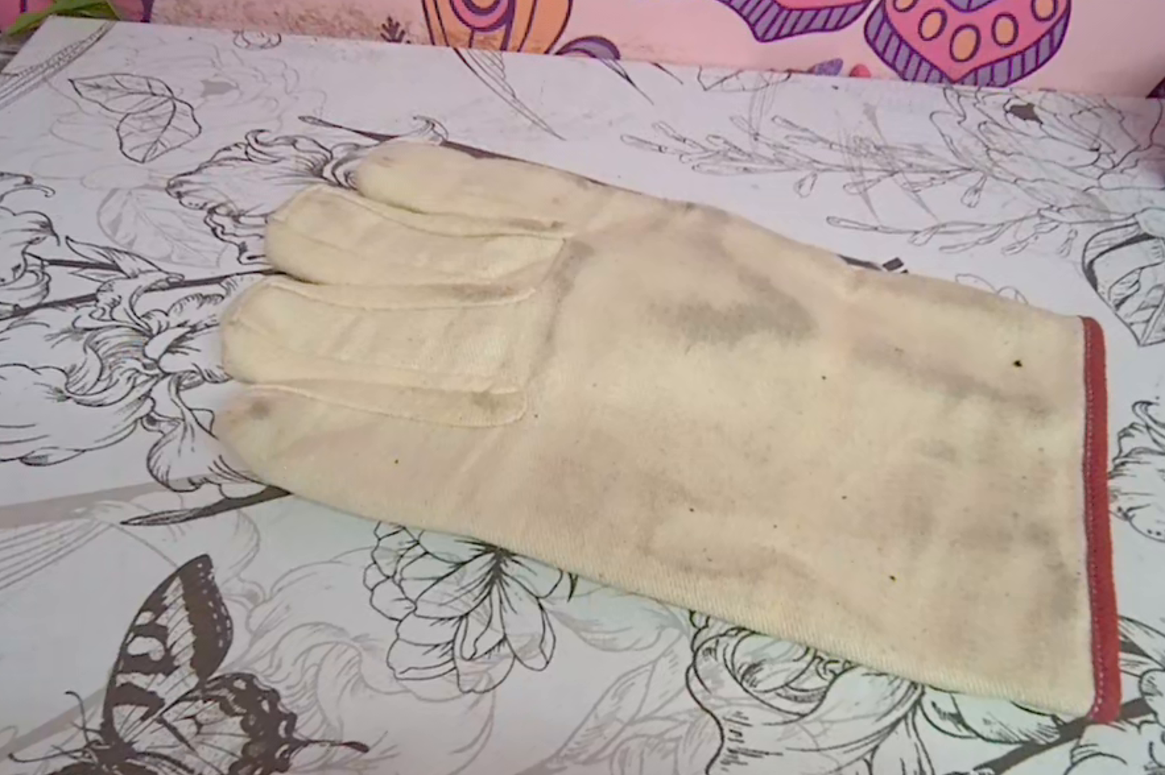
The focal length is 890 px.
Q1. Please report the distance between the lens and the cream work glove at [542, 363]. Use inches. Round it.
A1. The distance between the lens and the cream work glove at [542, 363] is 9 in.

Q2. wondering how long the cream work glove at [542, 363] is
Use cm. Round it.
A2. Measured end to end, the cream work glove at [542, 363] is approximately 23 cm.

